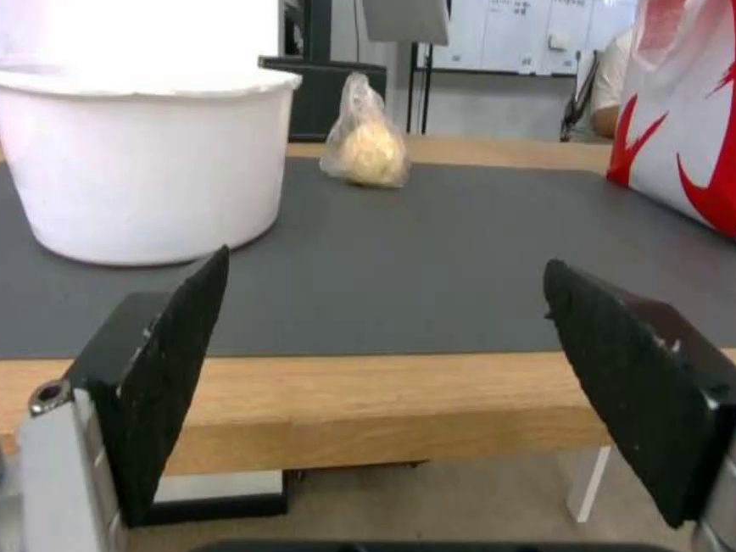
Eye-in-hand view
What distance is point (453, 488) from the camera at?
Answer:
approx. 118.1 centimeters
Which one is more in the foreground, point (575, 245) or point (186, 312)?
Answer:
point (186, 312)
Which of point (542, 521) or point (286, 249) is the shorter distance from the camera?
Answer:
point (286, 249)
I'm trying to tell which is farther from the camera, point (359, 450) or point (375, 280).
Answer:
point (375, 280)
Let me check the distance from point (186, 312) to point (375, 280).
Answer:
approx. 18.9 centimeters
